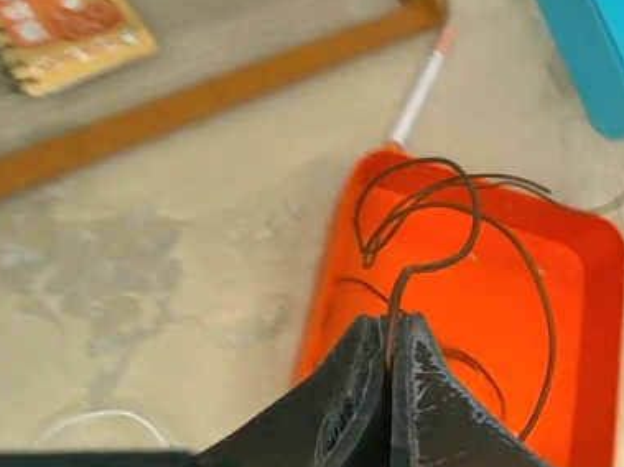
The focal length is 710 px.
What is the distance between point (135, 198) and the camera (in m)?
0.45

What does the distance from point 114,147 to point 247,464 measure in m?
0.38

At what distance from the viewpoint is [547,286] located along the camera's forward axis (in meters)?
0.47

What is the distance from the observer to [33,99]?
454 mm

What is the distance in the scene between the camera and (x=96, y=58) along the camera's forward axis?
0.44 metres

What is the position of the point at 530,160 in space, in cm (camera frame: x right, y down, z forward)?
(16.3, -5.4, 50.7)

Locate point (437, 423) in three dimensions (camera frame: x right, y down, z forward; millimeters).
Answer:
(15, 23, 85)

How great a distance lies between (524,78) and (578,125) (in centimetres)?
5.7

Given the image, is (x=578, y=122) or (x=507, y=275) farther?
(x=578, y=122)

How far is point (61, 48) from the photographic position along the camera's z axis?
440 mm

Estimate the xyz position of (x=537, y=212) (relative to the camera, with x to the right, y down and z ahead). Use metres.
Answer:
(0.153, -0.014, 0.462)

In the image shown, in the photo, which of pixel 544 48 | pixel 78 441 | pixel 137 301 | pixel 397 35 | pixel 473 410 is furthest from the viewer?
pixel 544 48

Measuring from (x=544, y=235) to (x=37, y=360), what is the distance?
1.057 ft

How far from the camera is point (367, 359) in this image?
0.11 metres

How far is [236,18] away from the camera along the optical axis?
0.50m

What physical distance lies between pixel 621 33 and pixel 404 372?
1.819 feet

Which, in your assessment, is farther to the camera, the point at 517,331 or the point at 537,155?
the point at 537,155

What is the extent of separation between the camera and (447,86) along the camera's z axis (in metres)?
0.52

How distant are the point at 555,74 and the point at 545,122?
47 millimetres

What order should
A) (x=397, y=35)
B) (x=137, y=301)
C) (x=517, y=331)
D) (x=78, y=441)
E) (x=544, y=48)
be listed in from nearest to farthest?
(x=78, y=441), (x=137, y=301), (x=517, y=331), (x=397, y=35), (x=544, y=48)

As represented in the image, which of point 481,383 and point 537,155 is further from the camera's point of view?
point 537,155

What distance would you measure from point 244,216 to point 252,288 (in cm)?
4.7

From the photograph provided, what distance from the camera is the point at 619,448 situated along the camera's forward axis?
0.45 metres
